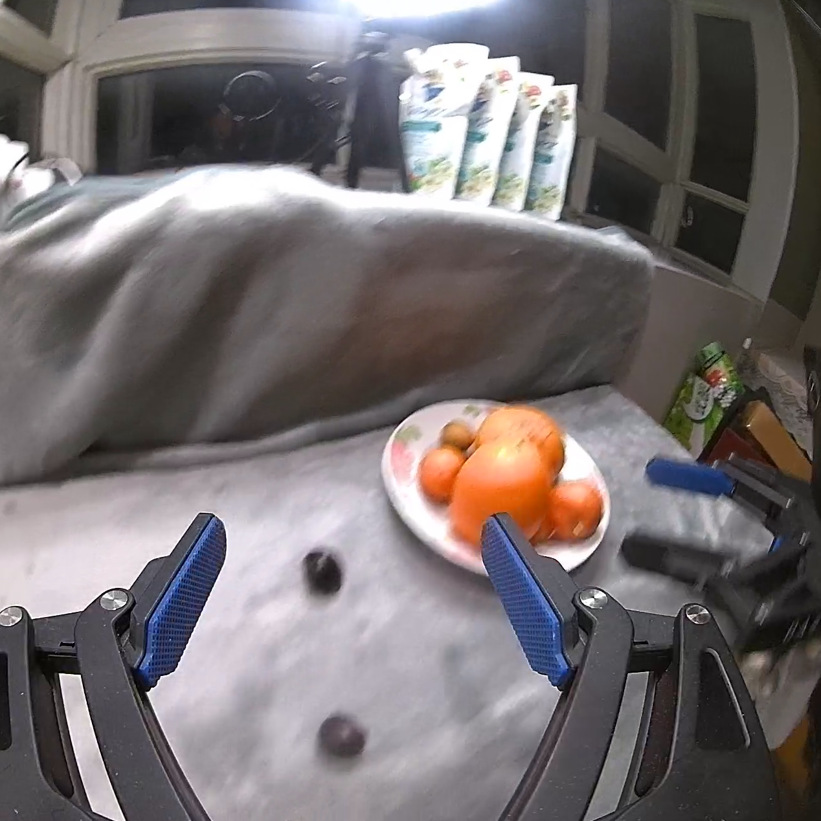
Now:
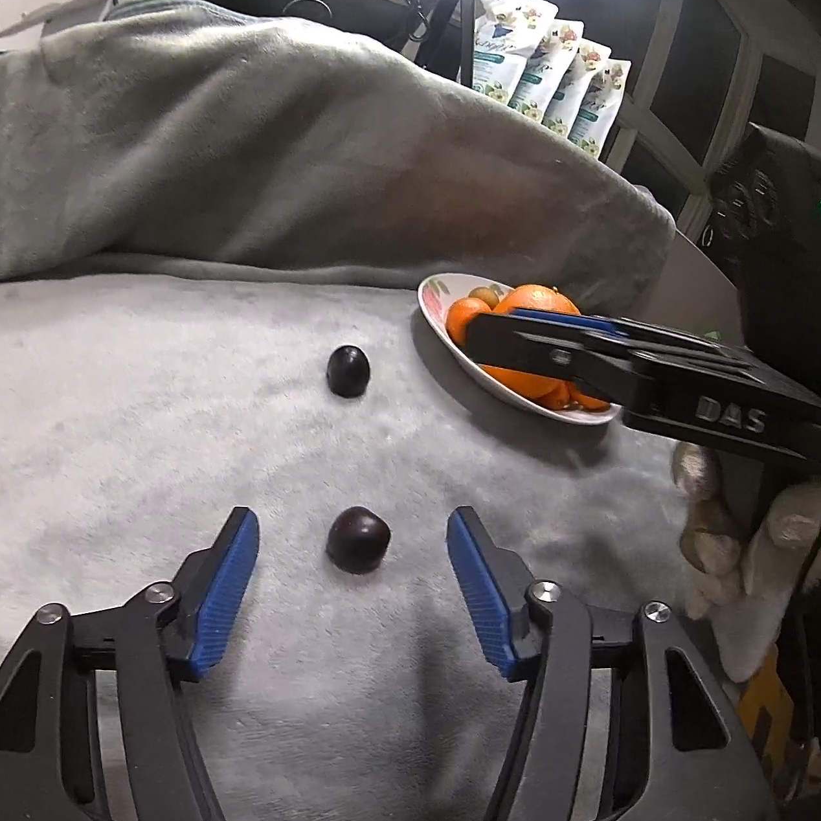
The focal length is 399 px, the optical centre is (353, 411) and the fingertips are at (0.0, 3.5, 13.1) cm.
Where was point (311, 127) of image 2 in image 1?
[242, 301]
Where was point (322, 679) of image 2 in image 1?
out of view
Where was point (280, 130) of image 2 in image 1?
[210, 315]
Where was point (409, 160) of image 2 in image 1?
[351, 314]
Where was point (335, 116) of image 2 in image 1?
[262, 285]
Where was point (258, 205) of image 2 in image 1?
[213, 387]
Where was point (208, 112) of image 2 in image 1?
[133, 320]
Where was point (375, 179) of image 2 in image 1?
[320, 344]
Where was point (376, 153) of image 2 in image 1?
[314, 316]
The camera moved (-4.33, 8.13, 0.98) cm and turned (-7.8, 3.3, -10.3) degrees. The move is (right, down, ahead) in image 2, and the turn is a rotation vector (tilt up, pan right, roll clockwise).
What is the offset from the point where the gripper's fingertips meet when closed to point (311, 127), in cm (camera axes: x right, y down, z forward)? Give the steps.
Same point in image 1: (242, 301)
Lens distortion: too large to triangulate
Estimated depth ~ 23.3 cm
Right of the camera ~ -3.0 cm
Down from the camera ~ -20.5 cm
Offset = (right, down, depth) - fingertips = (-3.0, -20.5, 23.3) - (0.0, 3.5, 13.1) = (-3.0, -24.0, 10.2) cm
Would the fingertips close on that exact spot? no
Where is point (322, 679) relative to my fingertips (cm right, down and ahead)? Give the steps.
Same point in image 1: out of view, so can't triangulate
Estimated depth ~ 11.3 cm
Right of the camera ~ -1.1 cm
Down from the camera ~ 9.1 cm
Offset = (right, down, depth) - fingertips = (-1.1, 9.1, 11.3) - (0.0, 3.5, 13.1) = (-1.1, 5.6, -1.8) cm
Would the fingertips close on that exact spot? no
